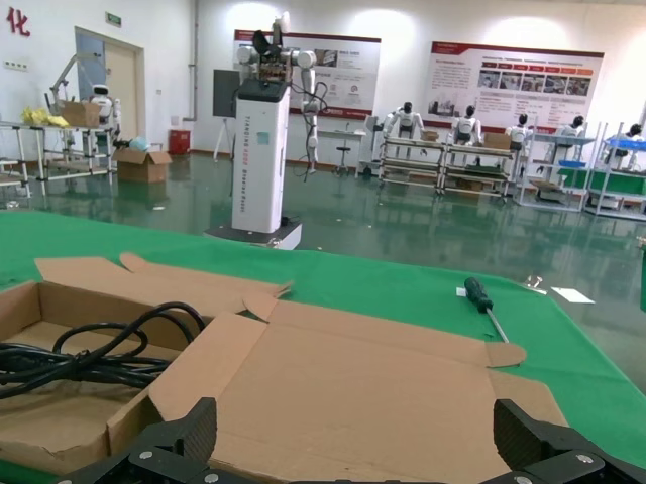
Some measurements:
Camera-to-surface at [485, 213] range (cm)? Reply in plain English.
Answer: I'd estimate 511 centimeters.
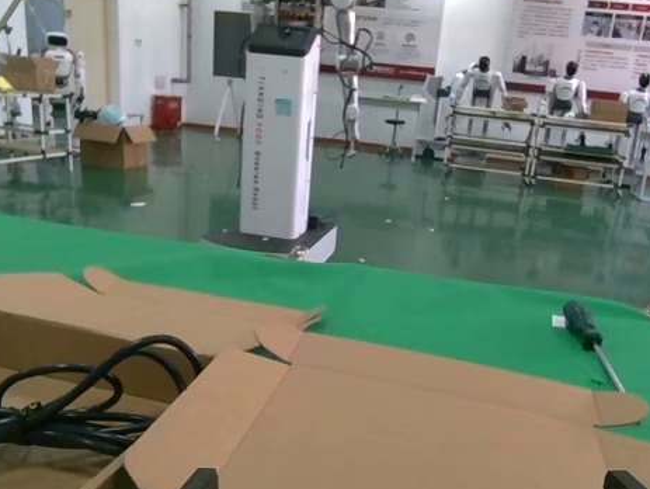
Camera-to-surface at [423, 159] range (cm)? Reply in plain English.
Answer: I'd estimate 656 centimeters.
